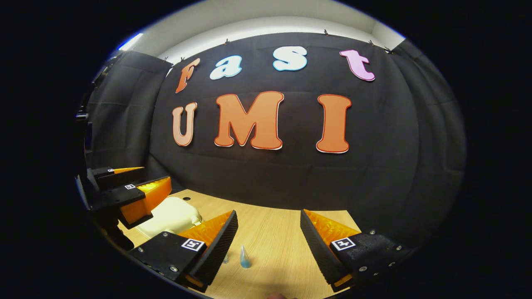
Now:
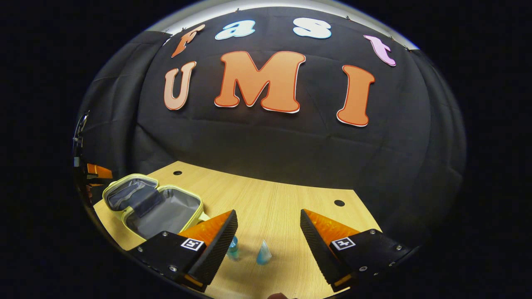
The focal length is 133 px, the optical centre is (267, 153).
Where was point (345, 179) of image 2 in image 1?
[336, 201]
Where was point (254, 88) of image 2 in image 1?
[244, 130]
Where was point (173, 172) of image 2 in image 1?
[183, 198]
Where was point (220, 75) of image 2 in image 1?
[217, 118]
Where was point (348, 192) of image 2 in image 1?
[340, 212]
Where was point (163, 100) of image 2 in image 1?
[172, 135]
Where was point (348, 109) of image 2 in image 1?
[326, 139]
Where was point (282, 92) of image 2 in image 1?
[266, 132]
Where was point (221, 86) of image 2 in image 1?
[219, 128]
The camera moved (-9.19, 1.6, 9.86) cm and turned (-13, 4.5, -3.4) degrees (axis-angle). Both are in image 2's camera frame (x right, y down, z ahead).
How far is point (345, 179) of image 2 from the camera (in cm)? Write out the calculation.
Same point in image 1: (336, 201)
Lens distortion: too large to triangulate
Depth ~ 56.9 cm
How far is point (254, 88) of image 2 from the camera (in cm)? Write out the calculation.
Same point in image 1: (244, 130)
Lens distortion: too large to triangulate
Depth ~ 45.7 cm
